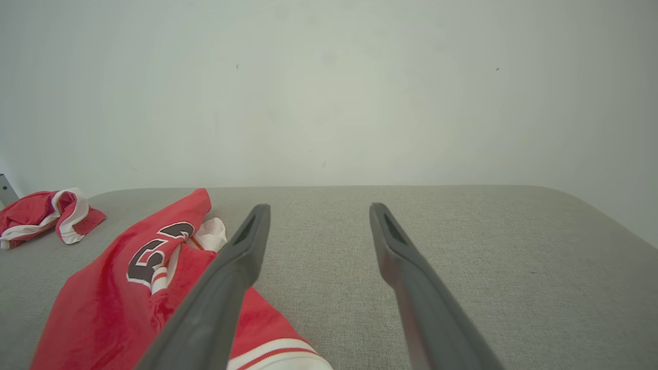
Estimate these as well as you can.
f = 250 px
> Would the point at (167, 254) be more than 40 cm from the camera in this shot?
No
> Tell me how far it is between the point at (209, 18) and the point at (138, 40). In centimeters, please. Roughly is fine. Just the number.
19
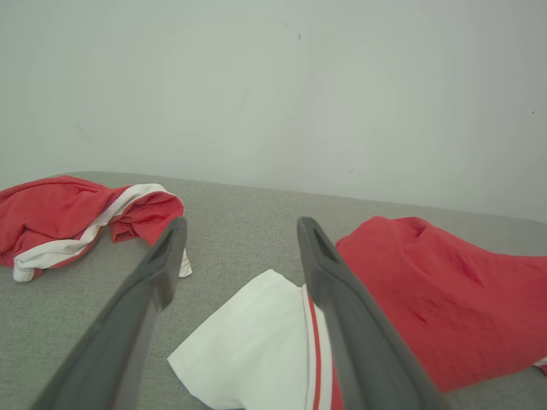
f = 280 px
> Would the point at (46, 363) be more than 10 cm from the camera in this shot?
Yes
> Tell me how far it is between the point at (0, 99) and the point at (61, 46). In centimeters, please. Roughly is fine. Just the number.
16
